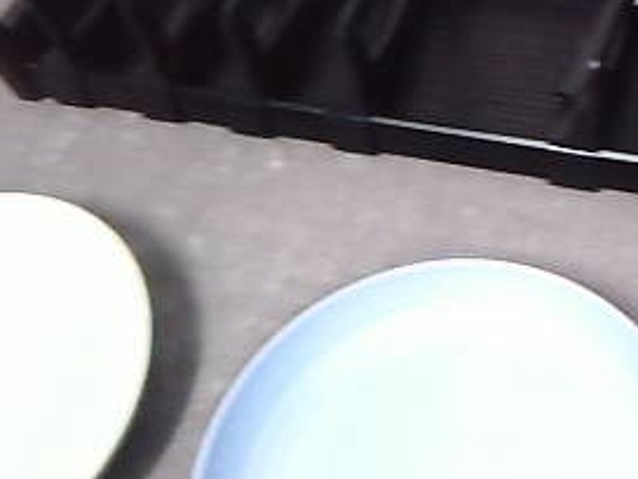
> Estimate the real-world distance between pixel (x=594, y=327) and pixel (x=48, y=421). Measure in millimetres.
247
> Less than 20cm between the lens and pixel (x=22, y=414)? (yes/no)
no
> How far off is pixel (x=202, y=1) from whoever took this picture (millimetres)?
564
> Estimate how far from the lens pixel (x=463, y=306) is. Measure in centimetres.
45.5
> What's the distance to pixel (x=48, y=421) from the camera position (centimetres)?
49.2
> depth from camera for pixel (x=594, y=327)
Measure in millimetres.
425
